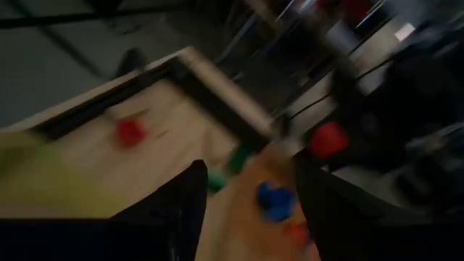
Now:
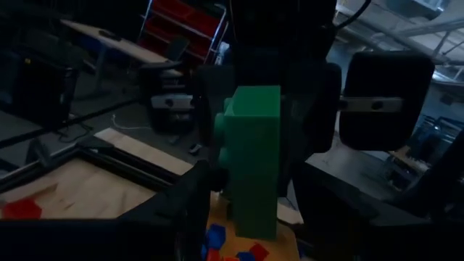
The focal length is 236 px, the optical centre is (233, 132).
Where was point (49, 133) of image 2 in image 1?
[102, 19]
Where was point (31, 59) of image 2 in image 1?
out of view
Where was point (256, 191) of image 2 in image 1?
moved
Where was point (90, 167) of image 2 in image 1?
[176, 92]
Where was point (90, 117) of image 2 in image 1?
[140, 12]
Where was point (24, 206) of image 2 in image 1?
[132, 127]
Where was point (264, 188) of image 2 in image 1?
moved
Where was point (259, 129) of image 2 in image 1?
moved
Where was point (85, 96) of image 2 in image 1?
out of view
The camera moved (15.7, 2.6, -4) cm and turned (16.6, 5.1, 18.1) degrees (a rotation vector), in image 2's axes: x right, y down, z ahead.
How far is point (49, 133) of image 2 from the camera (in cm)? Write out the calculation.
Same point in image 1: (102, 19)
Lens distortion: small
Corrected for the turn = (102, 19) rotated by (-16.6, -5.1, -18.1) degrees = (65, 137)
Disparity in x = 65 - 49 = 16 px
Pixels from centre = 65 - 233 = -168 px
Depth = (focal length * move right - pixels from centre * move ahead) / disparity = (236 * 15.7 - (-168) * (-4)) / 16 = (3705.2 - 672) / 16 = 3033.2 / 16 = 189.6 cm
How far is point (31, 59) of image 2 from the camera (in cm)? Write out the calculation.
Same point in image 1: out of view, so can't triangulate
Depth by eye ~ 181.9 cm
